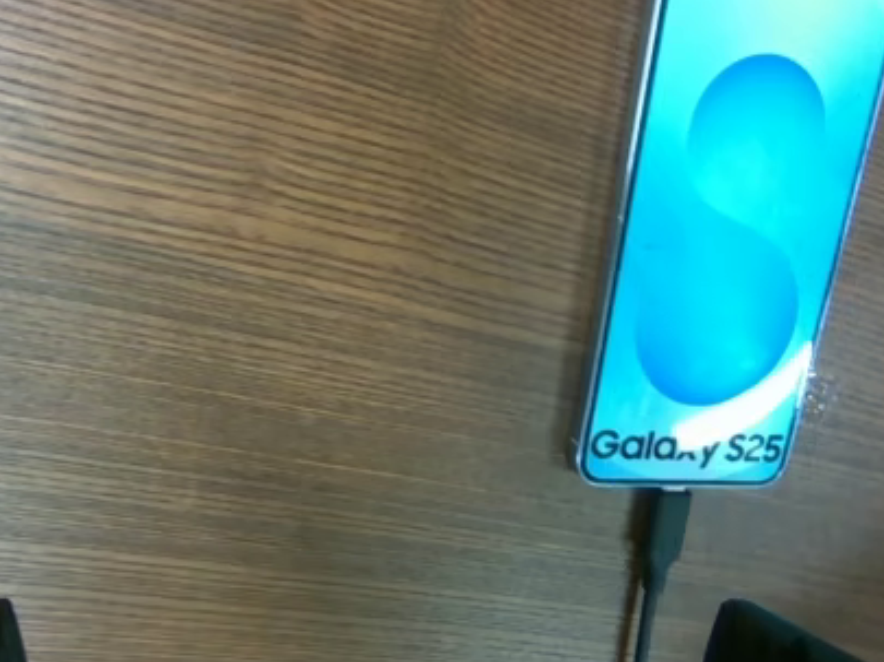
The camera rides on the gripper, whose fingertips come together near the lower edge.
In the gripper's frame, the phone at 767,60 sits relative to its pointing line, up or down, at 6.8 centimetres up.
The lateral offset of the phone at 767,60 from the gripper fingertips is 10.3 centimetres to the right.
